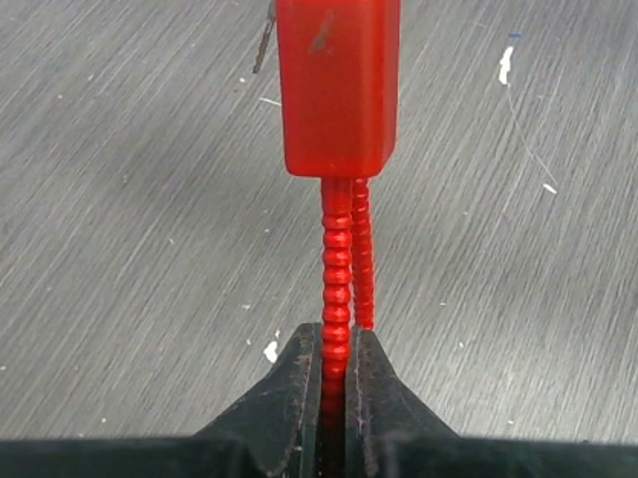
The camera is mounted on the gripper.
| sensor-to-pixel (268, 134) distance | 35.7 cm |
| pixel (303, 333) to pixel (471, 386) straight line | 18.6 cm |
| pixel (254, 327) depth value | 30.5 cm |
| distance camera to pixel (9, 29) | 38.6 cm |
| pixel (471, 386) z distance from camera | 29.4 cm |
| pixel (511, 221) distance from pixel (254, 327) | 15.4 cm |
